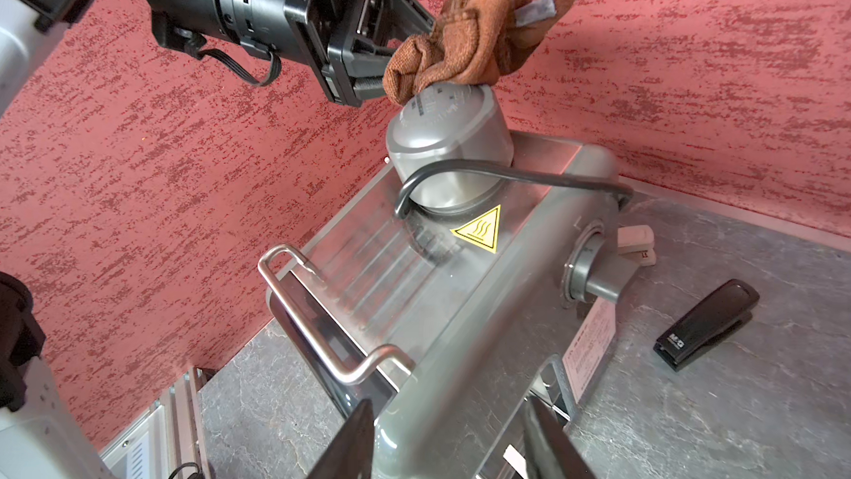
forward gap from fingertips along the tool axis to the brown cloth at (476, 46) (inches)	6.1
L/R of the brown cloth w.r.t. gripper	right
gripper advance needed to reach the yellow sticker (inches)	4.1
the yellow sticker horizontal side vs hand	right
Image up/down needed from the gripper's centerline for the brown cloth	up
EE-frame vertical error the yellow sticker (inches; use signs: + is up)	0.3
